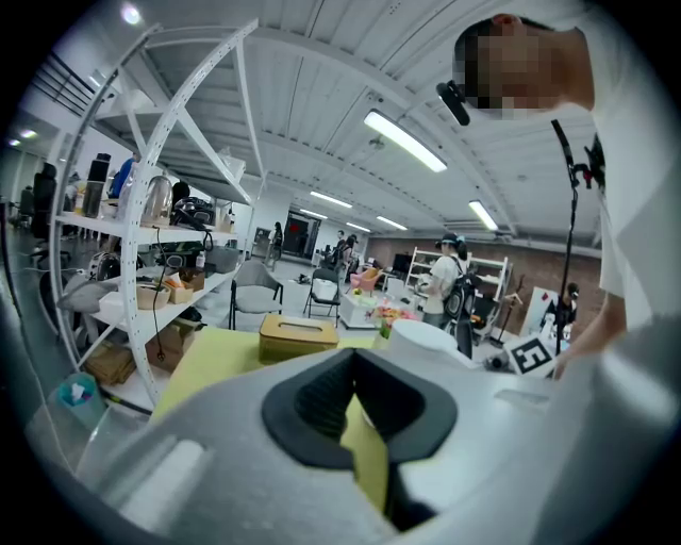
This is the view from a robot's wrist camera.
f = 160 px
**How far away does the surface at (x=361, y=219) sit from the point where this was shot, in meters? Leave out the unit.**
5.037

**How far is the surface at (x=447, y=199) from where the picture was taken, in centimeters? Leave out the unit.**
317.0

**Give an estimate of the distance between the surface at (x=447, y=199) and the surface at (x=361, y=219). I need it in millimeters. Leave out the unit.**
2636

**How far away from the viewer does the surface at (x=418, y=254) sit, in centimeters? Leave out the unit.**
532.8

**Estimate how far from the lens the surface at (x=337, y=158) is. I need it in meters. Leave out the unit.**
2.774

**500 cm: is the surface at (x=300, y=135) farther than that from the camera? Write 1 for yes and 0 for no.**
0

